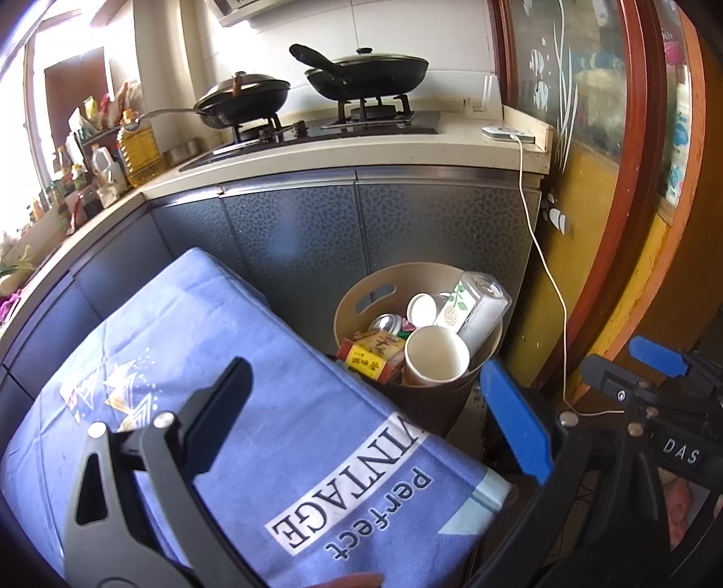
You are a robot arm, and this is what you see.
Measured in 3D, the distance from the can at (386,322) to pixel (575,255) is 33 centimetres.
Of pixel (593,238) and pixel (527,291), the one sitting further away is pixel (527,291).
A straight line from pixel (158,333) to the blue cloth at (279,407) would be 22 centimetres long.
For pixel (297,378) versus the can at (386,322), closer to the camera is pixel (297,378).
Of pixel (575,255) and the blue cloth at (279,407), nearest the camera position is the blue cloth at (279,407).
